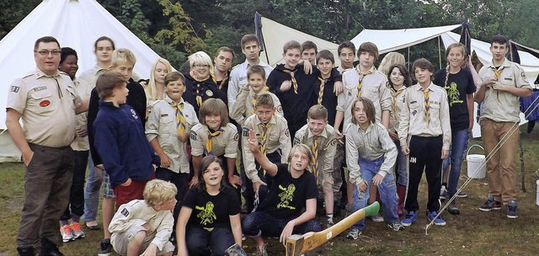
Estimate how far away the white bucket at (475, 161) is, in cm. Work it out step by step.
Opposite edges: (475, 144), (476, 178)
True size ≈ 39.8 cm
Size in pixels = √((476 - 475)² + (178 - 144)²) = 34 px
Focal length ≈ 580 px
Distance = focal length · true size / size in pixels = 580 · 39.8 / 34 = 678.9 cm
